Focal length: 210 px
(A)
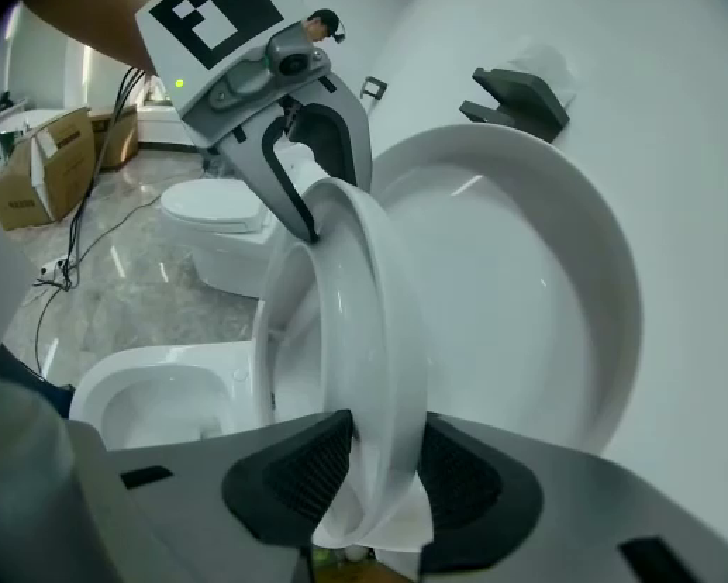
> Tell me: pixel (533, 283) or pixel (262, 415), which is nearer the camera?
pixel (533, 283)
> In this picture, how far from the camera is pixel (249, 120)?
about 110 mm
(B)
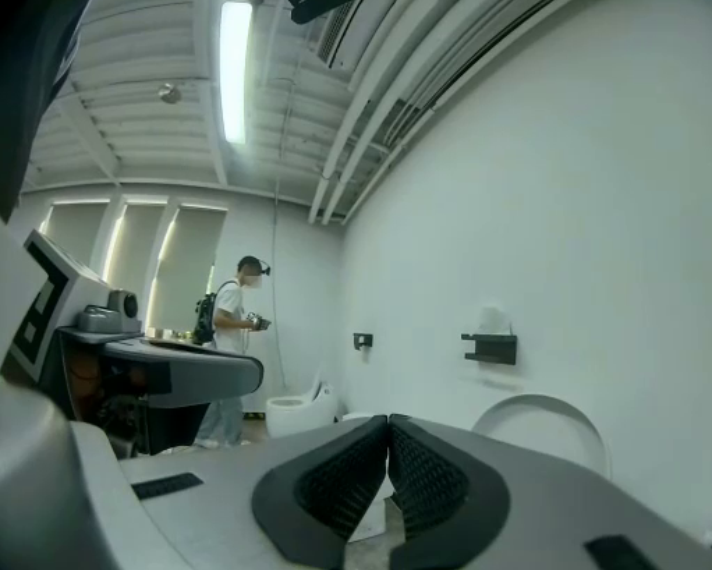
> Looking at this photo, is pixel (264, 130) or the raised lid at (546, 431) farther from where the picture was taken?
pixel (264, 130)
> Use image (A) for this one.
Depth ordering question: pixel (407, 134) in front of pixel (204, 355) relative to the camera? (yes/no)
no
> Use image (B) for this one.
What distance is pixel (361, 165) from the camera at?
about 2323 mm
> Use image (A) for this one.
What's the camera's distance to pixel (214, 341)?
about 825 mm
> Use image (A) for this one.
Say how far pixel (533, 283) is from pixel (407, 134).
about 790 mm
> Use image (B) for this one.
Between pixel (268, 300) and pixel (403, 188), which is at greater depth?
pixel (268, 300)
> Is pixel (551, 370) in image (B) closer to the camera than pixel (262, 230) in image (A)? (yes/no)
yes
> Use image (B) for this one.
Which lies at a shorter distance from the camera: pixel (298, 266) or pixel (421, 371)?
pixel (421, 371)
